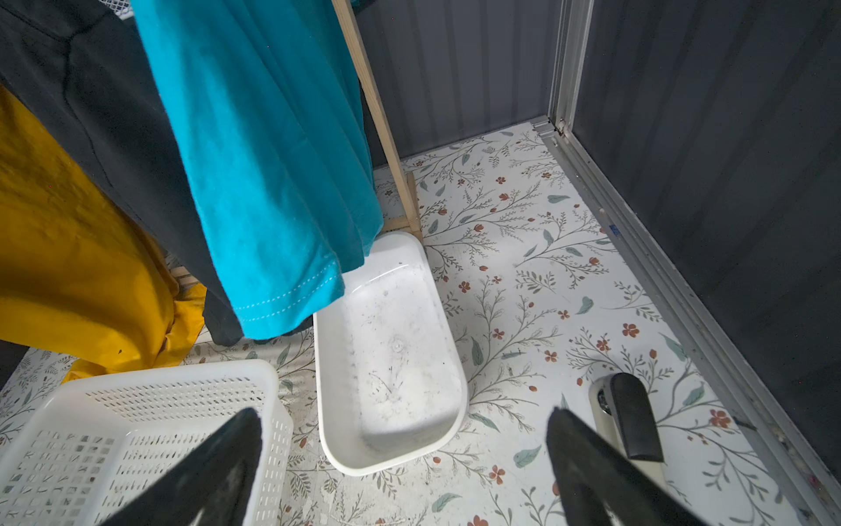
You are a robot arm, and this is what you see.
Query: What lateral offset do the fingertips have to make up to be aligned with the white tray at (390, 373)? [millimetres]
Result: Left by 25 millimetres
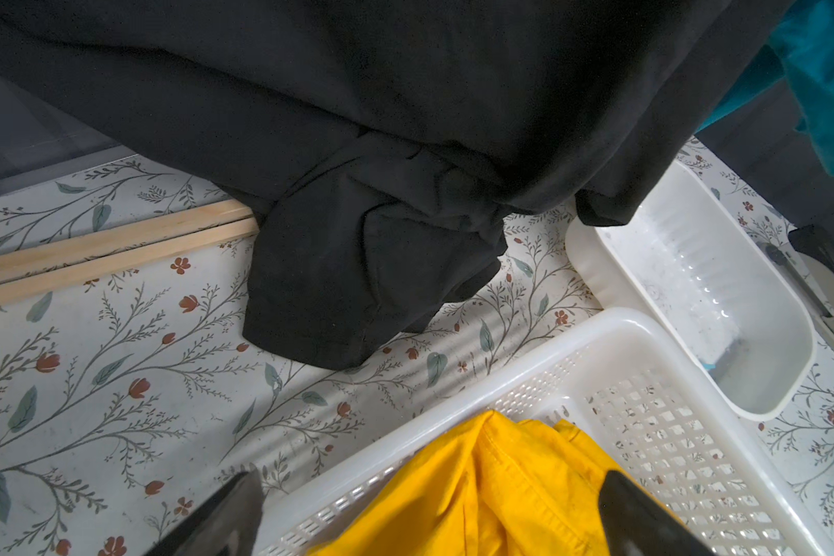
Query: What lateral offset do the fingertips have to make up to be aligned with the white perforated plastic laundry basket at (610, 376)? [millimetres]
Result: Right by 155 millimetres
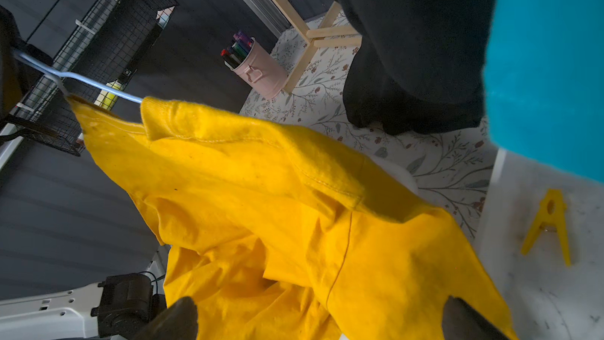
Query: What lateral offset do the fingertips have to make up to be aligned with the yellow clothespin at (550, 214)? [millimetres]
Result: Right by 191 millimetres
